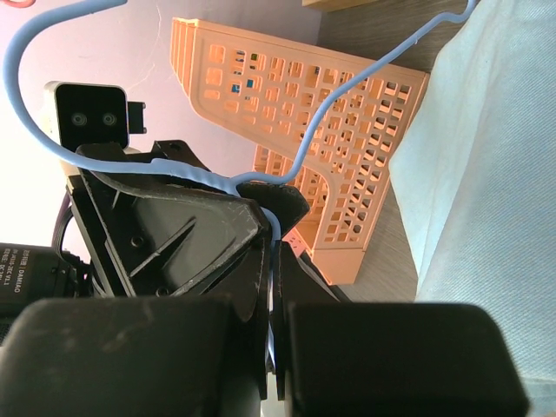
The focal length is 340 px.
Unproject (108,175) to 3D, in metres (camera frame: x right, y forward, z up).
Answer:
(-0.080, 0.159, 0.016)

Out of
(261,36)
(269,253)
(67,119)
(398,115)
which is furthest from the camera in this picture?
(398,115)

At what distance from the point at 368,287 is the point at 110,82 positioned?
55.8cm

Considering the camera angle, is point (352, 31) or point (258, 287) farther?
point (352, 31)

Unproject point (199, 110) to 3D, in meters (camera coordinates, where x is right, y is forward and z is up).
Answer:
(-0.079, 0.337, 0.097)

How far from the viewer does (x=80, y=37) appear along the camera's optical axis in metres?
0.559

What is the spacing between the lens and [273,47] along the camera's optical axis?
331mm

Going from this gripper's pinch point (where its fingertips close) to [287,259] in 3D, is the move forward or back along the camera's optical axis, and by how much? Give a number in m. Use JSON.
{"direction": "back", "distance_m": 0.031}

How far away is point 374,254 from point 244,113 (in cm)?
27.5

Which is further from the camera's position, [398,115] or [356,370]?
[398,115]

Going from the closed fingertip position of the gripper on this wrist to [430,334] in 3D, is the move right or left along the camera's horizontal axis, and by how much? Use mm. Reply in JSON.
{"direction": "right", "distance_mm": 17}

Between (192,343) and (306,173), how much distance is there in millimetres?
477

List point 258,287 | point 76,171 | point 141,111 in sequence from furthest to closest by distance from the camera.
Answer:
point 141,111 > point 76,171 > point 258,287

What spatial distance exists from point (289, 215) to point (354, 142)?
29.6 cm

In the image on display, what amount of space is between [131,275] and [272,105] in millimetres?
255

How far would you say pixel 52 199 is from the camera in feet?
2.074

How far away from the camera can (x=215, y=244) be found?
0.134 m

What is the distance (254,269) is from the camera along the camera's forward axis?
0.107m

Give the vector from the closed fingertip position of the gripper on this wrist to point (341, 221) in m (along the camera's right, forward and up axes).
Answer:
(0.088, 0.316, 0.000)

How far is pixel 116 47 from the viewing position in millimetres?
582

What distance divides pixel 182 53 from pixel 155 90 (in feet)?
0.438

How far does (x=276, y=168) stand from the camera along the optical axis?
659 mm

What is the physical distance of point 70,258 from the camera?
8.71 inches

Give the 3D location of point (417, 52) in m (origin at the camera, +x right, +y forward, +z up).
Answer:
(0.172, 0.421, 0.194)

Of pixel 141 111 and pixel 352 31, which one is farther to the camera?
pixel 352 31

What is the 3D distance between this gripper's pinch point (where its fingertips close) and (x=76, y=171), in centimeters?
11.7

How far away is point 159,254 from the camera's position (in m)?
0.153
